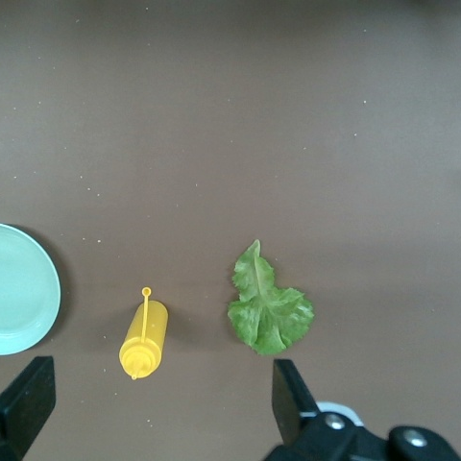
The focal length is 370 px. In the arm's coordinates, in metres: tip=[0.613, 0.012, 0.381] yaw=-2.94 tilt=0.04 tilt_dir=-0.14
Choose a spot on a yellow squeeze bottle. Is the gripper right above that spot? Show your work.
Yellow squeeze bottle: pixel (143, 346)
Going straight down, the gripper lands at: (191, 245)
Error right in the image ~ -0.050 m
Error up in the image ~ -0.091 m
Image right, in the arm's axes = (cos(yaw), sin(yaw)) = (cos(-2.94), sin(-2.94)) = (-0.980, -0.200)
Image up, in the arm's axes = (-sin(yaw), cos(yaw)) = (0.200, -0.980)
Move = error right * image right + error up * image up = -0.050 * (-0.980, -0.200) + (-0.091) * (0.200, -0.980) = (0.031, 0.099) m
Goal = tip + move = (0.613, 0.012) + (0.031, 0.099) = (0.644, 0.111) m
Distance to move = sqrt(0.031**2 + 0.099**2) = 0.104 m
Lined up (within 0.02 m)? 0.104 >= 0.02, so no
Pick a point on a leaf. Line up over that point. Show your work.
Leaf: pixel (271, 317)
Going straight down, the gripper lands at: (191, 245)
Error right in the image ~ 0.117 m
Error up in the image ~ -0.107 m
Image right, in the arm's axes = (cos(yaw), sin(yaw)) = (cos(-2.94), sin(-2.94)) = (-0.980, -0.200)
Image up, in the arm's axes = (-sin(yaw), cos(yaw)) = (0.200, -0.980)
Move = error right * image right + error up * image up = 0.117 * (-0.980, -0.200) + (-0.107) * (0.200, -0.980) = (-0.136, 0.081) m
Goal = tip + move = (0.613, 0.012) + (-0.136, 0.081) = (0.477, 0.093) m
Distance to move = sqrt((-0.136)**2 + 0.081**2) = 0.158 m
Lined up already (within 0.02 m)? 0.158 >= 0.02, so no
